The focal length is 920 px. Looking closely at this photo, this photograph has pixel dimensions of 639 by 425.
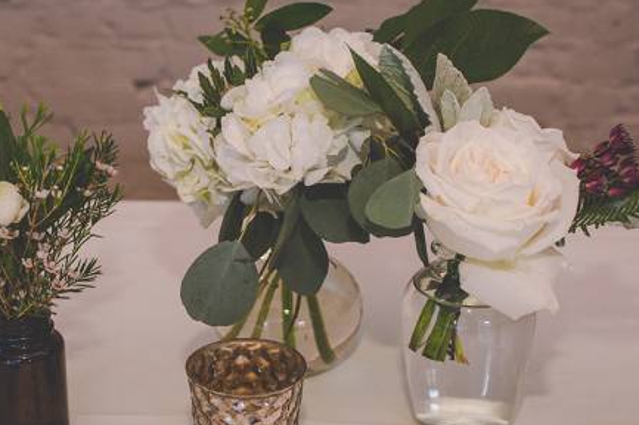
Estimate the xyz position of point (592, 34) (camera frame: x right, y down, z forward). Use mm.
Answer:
(634, -414, 2160)

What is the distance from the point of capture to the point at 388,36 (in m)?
0.75

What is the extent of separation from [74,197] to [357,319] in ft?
1.02

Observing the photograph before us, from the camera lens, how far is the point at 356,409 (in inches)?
32.3

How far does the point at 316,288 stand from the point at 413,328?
0.09 meters

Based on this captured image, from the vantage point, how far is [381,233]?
0.71m

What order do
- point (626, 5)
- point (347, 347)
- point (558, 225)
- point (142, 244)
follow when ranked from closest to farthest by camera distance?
point (558, 225)
point (347, 347)
point (142, 244)
point (626, 5)

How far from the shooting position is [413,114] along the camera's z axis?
2.20 feet

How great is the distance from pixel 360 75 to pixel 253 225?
0.52ft

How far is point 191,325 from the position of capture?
96cm

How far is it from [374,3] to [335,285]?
137 centimetres

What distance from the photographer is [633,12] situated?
2148mm

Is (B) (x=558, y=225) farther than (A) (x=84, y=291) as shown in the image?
No

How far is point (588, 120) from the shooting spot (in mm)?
2215

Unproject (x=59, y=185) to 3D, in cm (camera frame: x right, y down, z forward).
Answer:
(-20, -2, 72)

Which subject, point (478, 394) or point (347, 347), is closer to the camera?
point (478, 394)

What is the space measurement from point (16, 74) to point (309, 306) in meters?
1.55

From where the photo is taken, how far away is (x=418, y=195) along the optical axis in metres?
0.65

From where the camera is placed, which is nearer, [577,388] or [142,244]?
[577,388]

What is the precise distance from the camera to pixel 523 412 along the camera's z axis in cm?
82

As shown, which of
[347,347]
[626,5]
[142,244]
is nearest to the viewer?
[347,347]

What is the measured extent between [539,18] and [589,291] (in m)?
1.23

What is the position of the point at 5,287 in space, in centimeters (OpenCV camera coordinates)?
(-24, 6, 70)
